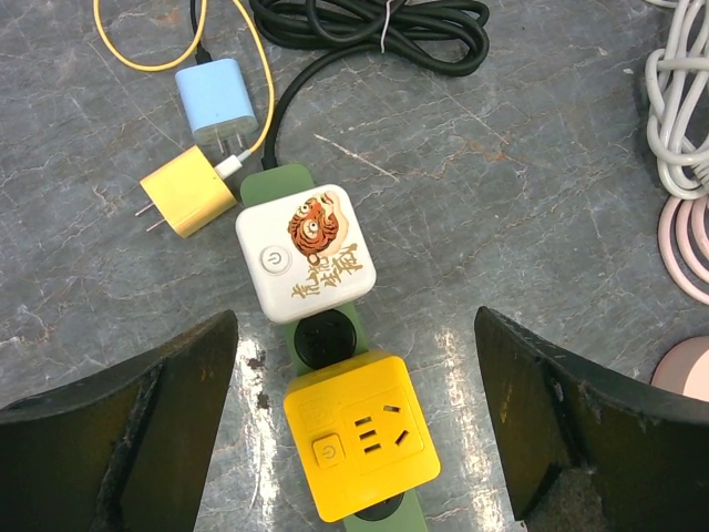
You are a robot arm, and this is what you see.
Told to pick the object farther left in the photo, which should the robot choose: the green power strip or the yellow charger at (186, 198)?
the yellow charger
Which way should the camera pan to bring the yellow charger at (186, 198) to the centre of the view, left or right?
left
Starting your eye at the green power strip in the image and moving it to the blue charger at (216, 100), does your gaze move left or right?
left
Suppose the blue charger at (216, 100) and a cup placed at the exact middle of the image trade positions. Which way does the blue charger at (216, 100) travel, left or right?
right
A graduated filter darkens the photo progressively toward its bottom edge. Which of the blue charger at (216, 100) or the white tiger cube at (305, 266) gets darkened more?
the white tiger cube
